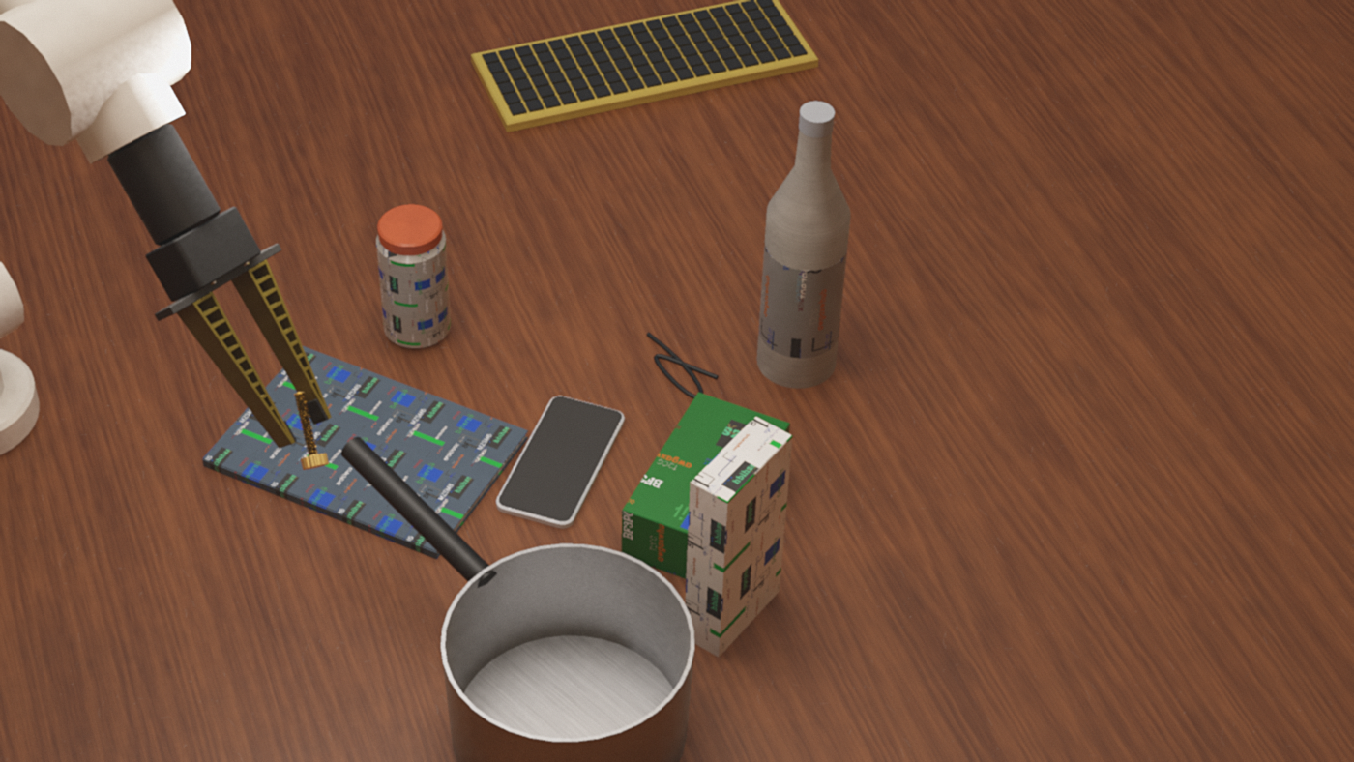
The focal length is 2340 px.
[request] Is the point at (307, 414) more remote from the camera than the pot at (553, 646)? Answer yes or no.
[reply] No.
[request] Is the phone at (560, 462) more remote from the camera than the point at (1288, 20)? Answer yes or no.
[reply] No.
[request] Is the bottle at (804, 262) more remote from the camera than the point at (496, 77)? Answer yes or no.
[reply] No.
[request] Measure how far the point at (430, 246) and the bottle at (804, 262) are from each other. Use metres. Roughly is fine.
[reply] My estimate is 0.3m.
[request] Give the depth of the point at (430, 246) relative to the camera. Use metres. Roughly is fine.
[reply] Somewhere near 2.2m.
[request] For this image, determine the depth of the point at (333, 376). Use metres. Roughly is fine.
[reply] It's about 2.2m away.
